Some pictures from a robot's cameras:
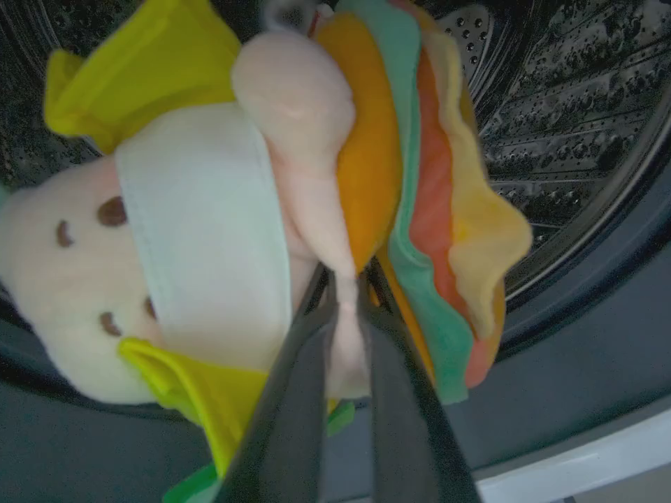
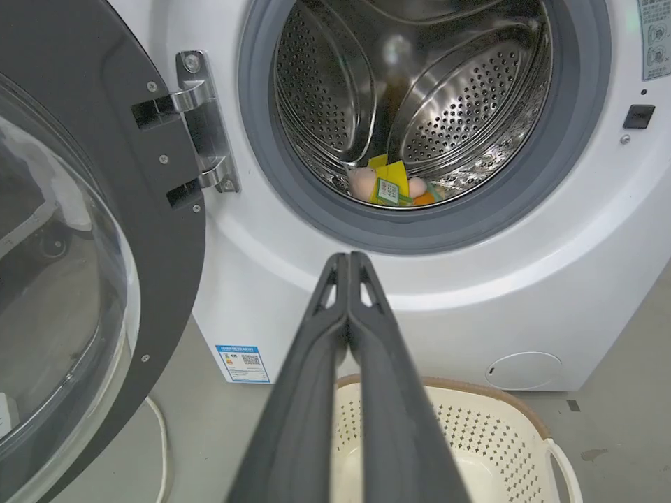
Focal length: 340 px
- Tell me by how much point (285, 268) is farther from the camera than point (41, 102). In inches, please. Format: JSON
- {"estimate_in": 9.0}
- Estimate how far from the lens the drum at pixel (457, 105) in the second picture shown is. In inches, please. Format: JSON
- {"estimate_in": 26.1}
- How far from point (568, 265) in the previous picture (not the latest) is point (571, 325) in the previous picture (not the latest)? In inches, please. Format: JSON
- {"estimate_in": 1.4}
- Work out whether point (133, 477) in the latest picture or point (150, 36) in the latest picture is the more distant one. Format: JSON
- {"estimate": "point (133, 477) in the latest picture"}
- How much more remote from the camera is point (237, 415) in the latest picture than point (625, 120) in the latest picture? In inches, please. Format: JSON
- {"estimate_in": 12.5}
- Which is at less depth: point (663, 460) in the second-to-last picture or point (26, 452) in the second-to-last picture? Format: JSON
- {"estimate": "point (26, 452) in the second-to-last picture"}
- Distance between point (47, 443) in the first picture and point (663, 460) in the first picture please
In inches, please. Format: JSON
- {"estimate_in": 13.1}
